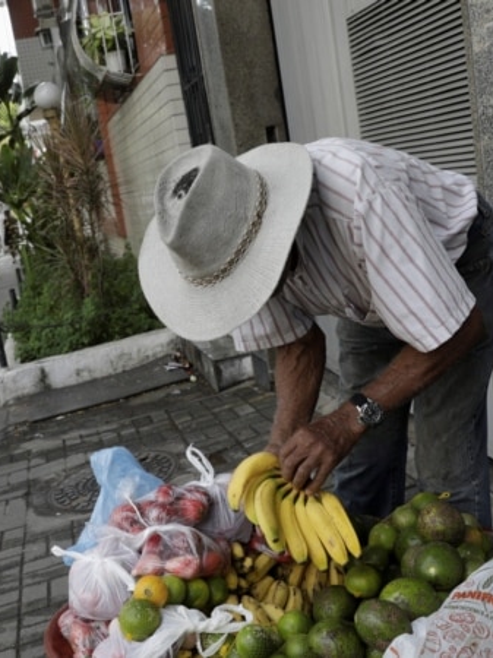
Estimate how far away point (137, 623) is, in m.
1.822
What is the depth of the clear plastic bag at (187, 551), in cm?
203.5
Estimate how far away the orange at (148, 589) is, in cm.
189.9
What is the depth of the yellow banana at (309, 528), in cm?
195.7
